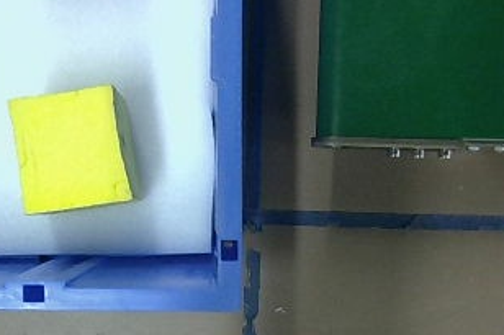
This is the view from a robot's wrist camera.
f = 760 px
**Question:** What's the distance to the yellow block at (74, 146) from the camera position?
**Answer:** 414 millimetres

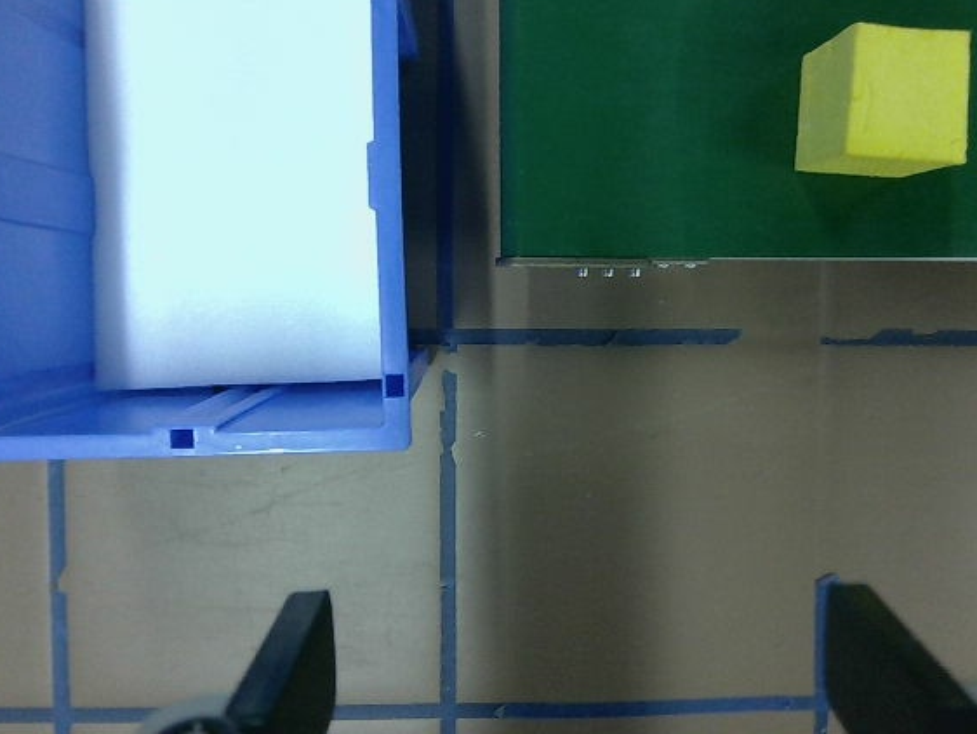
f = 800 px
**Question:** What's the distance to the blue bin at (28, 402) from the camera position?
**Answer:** 399 millimetres

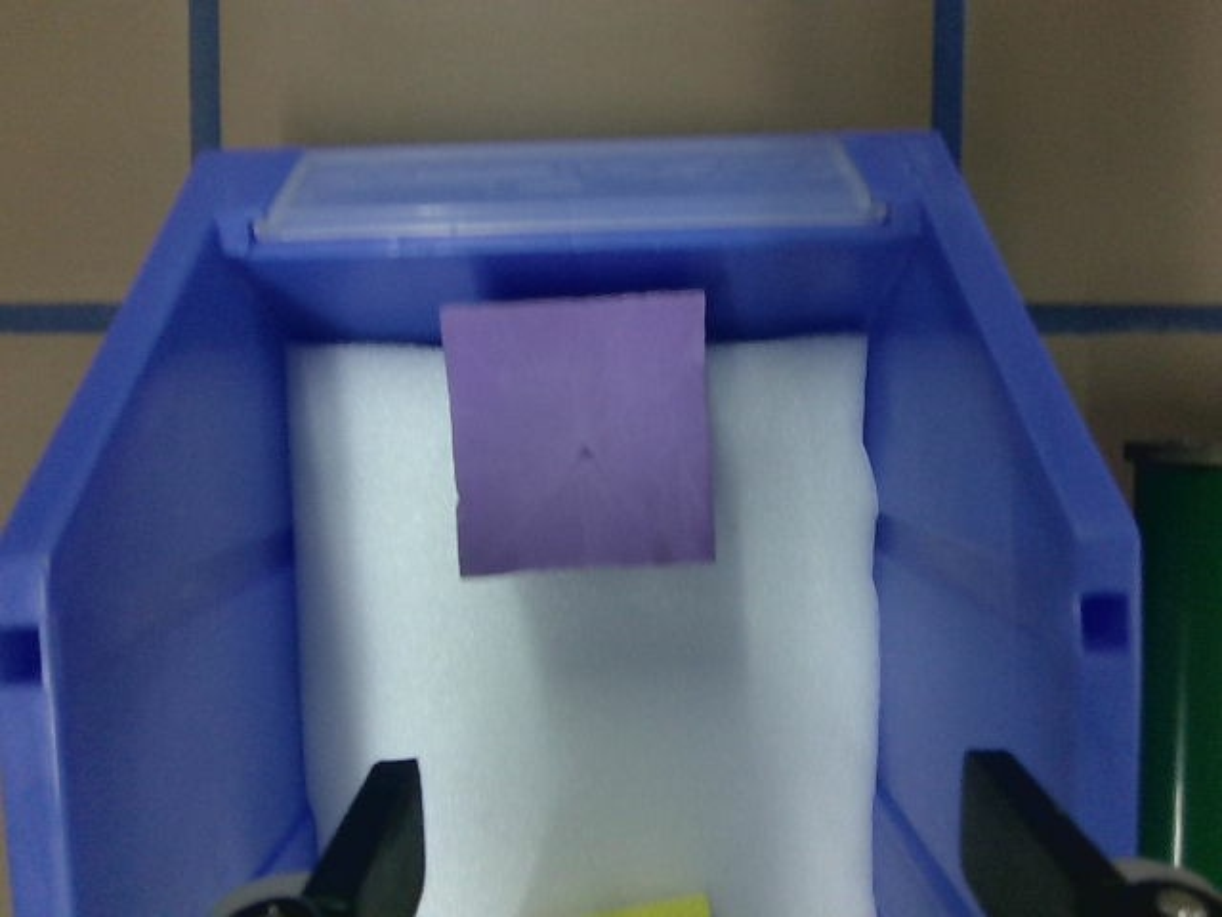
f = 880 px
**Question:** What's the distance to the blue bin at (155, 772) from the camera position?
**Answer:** 193 millimetres

